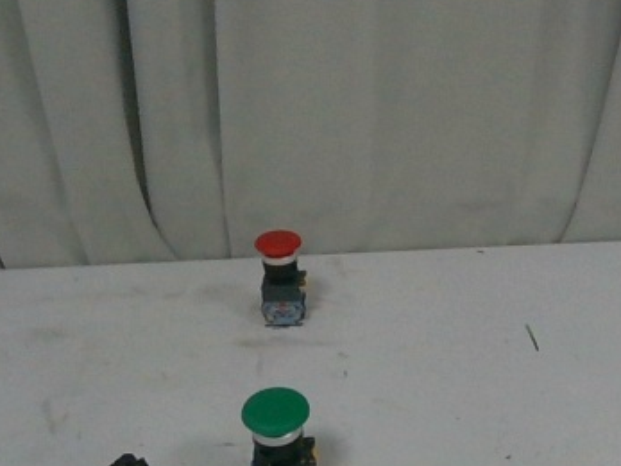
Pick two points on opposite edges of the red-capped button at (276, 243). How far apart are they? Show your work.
True span ≈ 3.8 cm
Endpoints: (255, 243), (301, 243)
Apparent span = 301 − 255 = 46 px
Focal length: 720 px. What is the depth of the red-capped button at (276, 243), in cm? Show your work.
Distance = focal length × true span / apparent span = 720 × 3.8 / 46 = 59.5 cm
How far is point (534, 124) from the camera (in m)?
0.644
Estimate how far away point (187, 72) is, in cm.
59.2
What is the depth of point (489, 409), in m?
0.509
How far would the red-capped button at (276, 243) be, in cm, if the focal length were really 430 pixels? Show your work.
Distance = focal length × true span / apparent span = 430 × 3.8 / 46 = 35.5 cm
